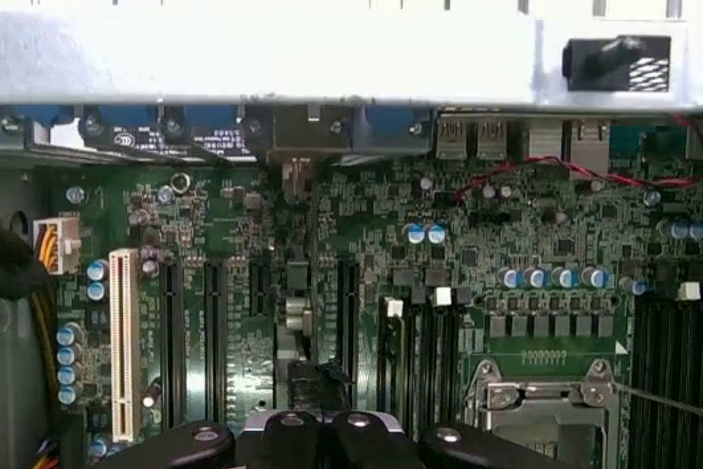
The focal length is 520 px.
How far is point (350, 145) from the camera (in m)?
0.133
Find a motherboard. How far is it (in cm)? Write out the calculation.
Location: (473, 297)
Opposite edges: (59, 300), (635, 323)
Apparent span = √((635 - 59)² + (323 - 300)²) = 576 px
Physical span ≈ 27.5 cm
Distance = focal length × physical span / apparent span = 520 × 27.5 / 576 = 24.8 cm
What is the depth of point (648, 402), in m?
0.250
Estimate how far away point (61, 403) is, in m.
0.240
